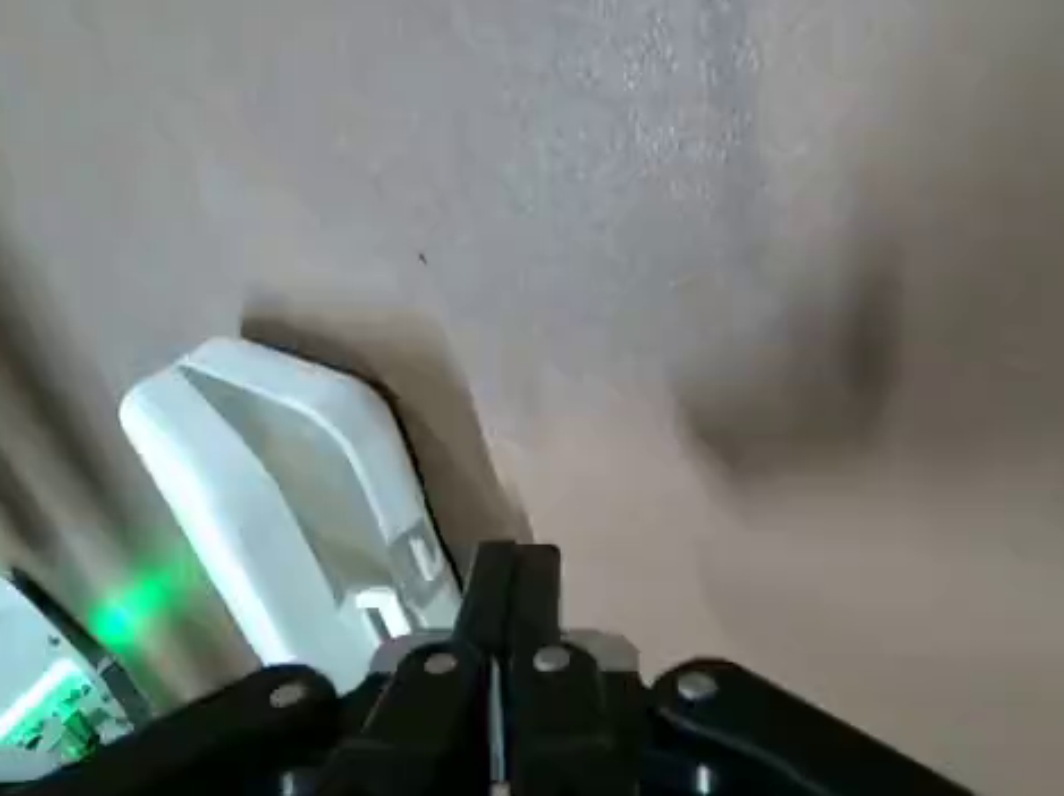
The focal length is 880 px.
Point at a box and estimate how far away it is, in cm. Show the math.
Position in the image: (298, 488)
Edge pixels: (198, 561), (402, 442)
Span in pixels = sqrt((402 - 198)^2 + (561 - 442)^2) = 236 px
True span ≈ 5.8 cm
Depth = focal length * true span / span in pixels = 880 * 5.8 / 236 = 21.6 cm
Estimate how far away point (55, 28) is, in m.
0.22
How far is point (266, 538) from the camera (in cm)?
19.9
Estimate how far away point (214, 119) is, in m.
0.20
